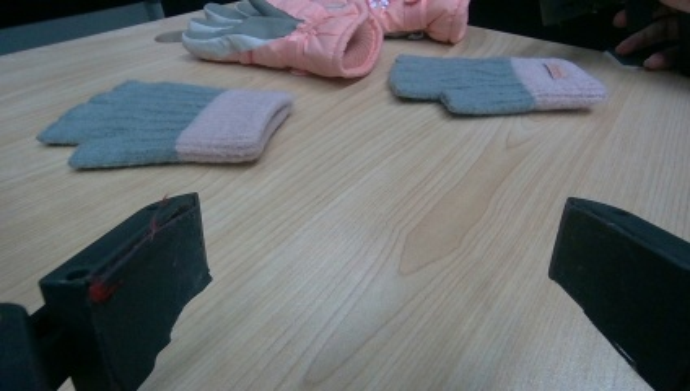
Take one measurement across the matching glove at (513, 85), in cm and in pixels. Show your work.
Real span ≈ 15.7 cm
Opposite edges: (391, 84), (602, 87)
Span in pixels = √((602 − 391)² + (87 − 84)²) = 211 px
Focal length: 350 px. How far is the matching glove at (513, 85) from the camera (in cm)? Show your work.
Depth = focal length × real span ÷ span in pixels = 350 × 15.7 ÷ 211 = 26.0 cm
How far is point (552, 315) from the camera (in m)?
0.139
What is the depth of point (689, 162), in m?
0.216
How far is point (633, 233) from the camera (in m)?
0.068
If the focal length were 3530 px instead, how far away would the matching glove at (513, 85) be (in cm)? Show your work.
Depth = focal length × real span ÷ span in pixels = 3530 × 15.7 ÷ 211 = 262.7 cm
